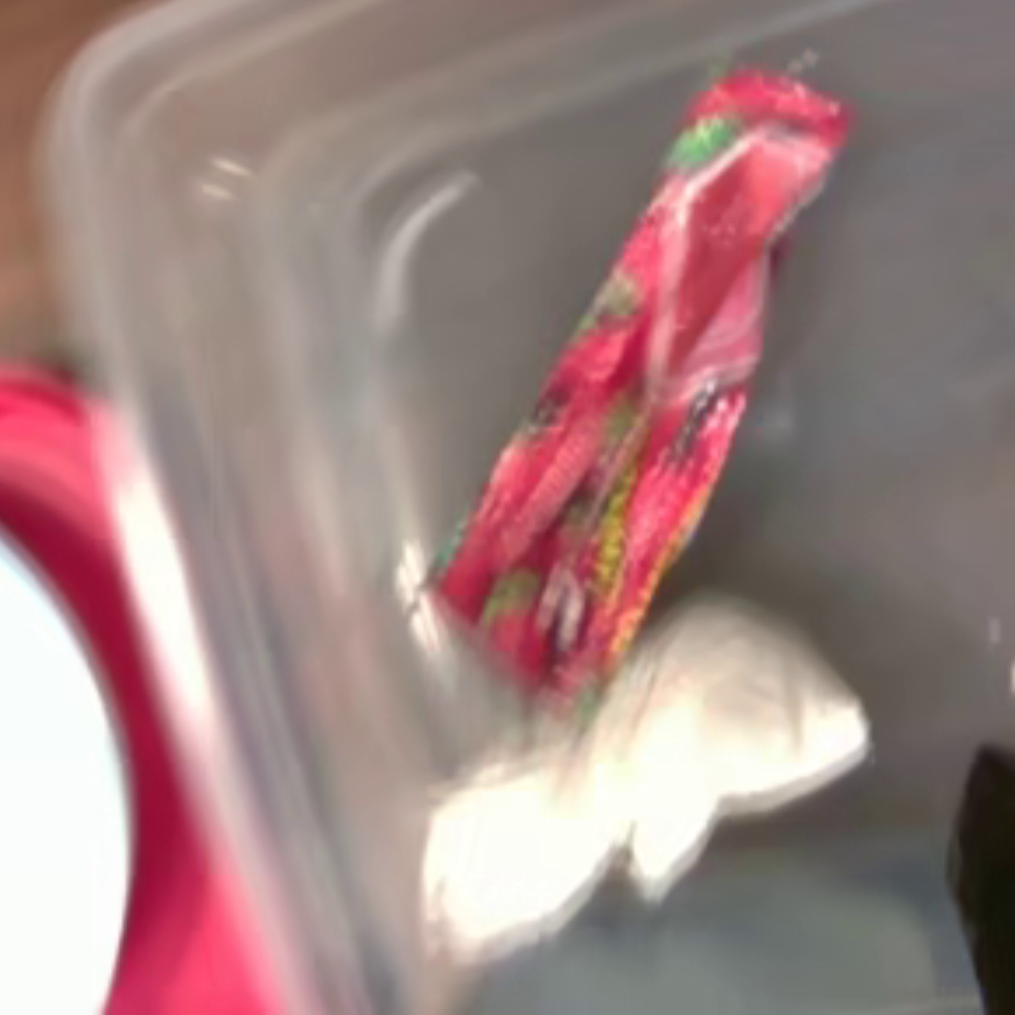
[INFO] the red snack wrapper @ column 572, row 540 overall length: 134mm
